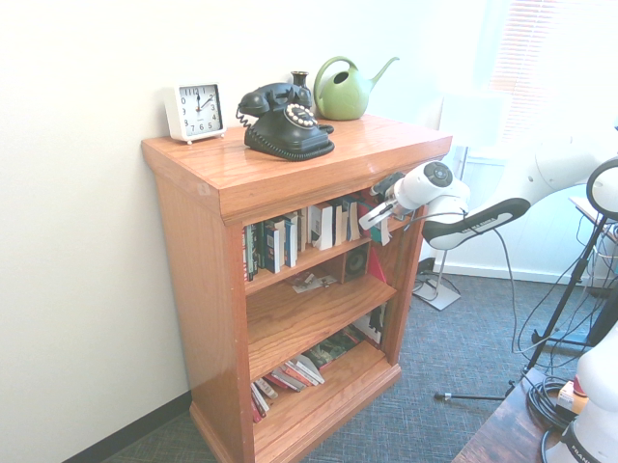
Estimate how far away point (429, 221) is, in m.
0.896
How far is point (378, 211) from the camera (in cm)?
100.1
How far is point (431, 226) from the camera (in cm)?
88.2
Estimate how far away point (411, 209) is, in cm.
98.2
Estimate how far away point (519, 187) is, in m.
0.726
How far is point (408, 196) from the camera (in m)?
0.932
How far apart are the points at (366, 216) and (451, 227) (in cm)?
24.3
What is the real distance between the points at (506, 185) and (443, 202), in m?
0.184
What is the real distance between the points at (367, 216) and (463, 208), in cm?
23.9
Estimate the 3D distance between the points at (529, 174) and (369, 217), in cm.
40.1
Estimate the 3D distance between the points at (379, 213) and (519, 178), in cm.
34.4
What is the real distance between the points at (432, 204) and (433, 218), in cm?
5.2
